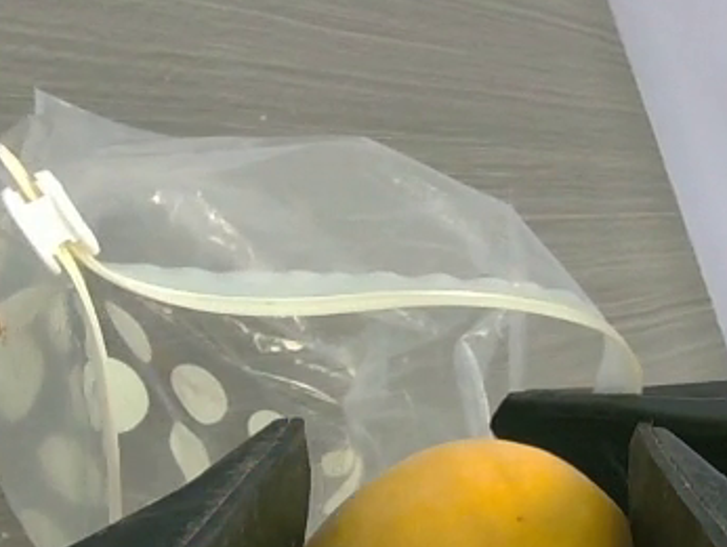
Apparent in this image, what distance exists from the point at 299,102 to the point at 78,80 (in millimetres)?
124

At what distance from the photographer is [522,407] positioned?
0.212 m

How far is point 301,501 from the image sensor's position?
14.1cm

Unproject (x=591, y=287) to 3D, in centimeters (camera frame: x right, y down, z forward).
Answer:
(16.9, 1.0, 59.7)

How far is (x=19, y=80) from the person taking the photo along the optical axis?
1.280 ft

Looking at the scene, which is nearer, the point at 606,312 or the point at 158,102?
the point at 158,102

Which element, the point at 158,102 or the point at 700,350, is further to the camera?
the point at 700,350

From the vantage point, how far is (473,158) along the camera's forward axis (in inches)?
22.20

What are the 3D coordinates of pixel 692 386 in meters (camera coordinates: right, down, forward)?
(0.085, 0.029, 0.203)

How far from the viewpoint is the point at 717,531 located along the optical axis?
3.45 inches

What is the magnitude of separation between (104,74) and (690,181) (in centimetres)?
54.6

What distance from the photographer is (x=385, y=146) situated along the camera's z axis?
1.681 ft

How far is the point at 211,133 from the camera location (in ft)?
1.446

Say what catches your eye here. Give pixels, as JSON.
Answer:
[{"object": "zipper", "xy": [326, 293]}, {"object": "clear dotted zip-top bag", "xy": [253, 358]}]

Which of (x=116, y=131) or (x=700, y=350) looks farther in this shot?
(x=700, y=350)

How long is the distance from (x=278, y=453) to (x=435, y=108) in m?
0.457

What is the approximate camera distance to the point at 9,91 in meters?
0.384

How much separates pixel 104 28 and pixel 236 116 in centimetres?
7.3
